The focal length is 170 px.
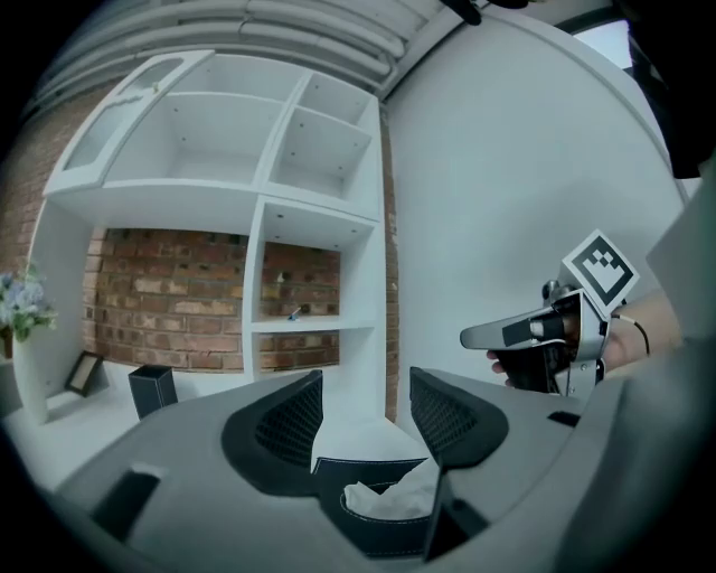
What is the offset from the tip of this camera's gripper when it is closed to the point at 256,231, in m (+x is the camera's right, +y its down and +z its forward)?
(-0.196, -0.153, 0.157)

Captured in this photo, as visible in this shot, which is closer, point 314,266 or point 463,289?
point 463,289

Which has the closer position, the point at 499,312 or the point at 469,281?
the point at 499,312

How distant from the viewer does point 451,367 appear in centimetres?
53.2

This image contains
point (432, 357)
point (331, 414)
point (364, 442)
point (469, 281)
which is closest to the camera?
point (364, 442)

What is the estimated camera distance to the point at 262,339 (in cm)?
49.8

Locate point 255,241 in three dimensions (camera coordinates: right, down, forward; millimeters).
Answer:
(-187, -81, 264)

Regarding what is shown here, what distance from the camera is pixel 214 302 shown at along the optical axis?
0.433 metres

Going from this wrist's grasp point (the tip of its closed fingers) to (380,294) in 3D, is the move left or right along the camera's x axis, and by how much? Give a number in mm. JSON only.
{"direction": "right", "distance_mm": 36}

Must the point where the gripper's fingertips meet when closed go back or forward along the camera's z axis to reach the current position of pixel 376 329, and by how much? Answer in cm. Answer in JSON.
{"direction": "forward", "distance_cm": 26.6}

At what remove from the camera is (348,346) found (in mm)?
491

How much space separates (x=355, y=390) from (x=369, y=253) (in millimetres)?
383

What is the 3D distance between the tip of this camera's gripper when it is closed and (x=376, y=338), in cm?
27.3

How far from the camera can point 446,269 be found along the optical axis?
1.929 feet

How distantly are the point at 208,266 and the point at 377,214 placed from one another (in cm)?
54.2

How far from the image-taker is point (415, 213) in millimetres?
728

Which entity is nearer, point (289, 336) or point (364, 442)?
point (364, 442)

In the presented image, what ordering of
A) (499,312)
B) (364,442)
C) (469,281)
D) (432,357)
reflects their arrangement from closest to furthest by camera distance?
1. (364,442)
2. (499,312)
3. (469,281)
4. (432,357)

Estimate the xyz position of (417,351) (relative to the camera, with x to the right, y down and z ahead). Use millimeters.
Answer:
(237, 277, 671)

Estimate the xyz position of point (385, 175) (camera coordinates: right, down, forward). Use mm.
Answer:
(132, -626, 840)

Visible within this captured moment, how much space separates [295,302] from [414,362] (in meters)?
0.546

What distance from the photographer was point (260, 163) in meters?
0.269

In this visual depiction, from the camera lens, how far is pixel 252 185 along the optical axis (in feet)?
0.855

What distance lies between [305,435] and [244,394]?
5.0 centimetres

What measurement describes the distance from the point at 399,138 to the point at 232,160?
3.041 ft

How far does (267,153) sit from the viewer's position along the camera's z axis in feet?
0.909

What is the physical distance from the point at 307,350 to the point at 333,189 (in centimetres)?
62.1
